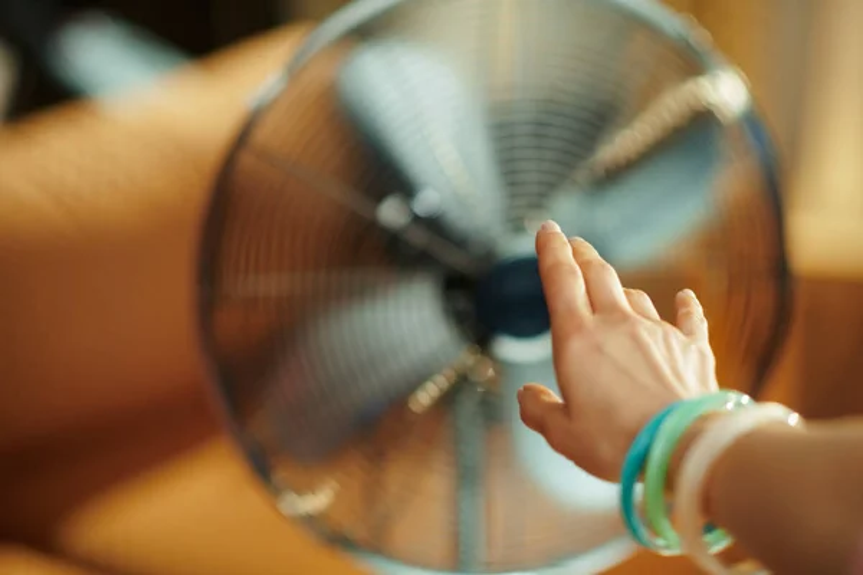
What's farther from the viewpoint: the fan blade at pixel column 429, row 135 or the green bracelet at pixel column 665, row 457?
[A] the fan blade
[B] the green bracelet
A
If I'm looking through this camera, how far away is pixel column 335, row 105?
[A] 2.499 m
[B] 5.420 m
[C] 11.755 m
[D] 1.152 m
D
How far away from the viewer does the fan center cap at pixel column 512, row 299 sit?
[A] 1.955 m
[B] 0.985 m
B
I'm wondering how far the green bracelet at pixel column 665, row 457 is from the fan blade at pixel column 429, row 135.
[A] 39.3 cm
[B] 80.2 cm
A
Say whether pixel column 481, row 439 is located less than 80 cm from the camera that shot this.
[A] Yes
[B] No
B
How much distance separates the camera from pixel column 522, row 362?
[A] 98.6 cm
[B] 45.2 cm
A
